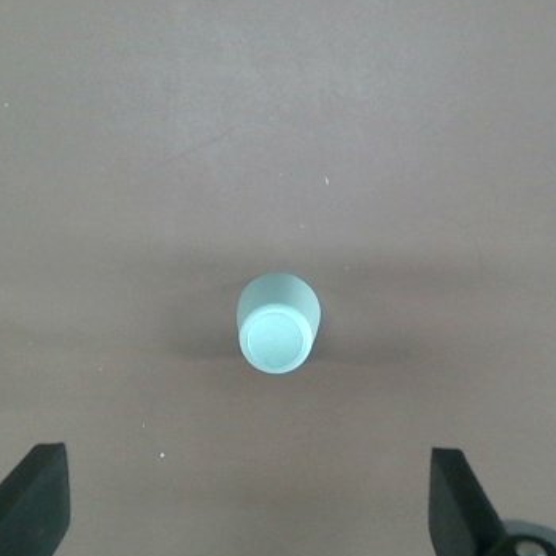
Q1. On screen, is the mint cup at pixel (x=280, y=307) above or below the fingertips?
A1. above

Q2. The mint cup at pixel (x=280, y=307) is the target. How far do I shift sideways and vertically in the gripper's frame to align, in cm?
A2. right 0.1, down 2.9

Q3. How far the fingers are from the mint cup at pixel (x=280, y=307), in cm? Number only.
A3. 31.4

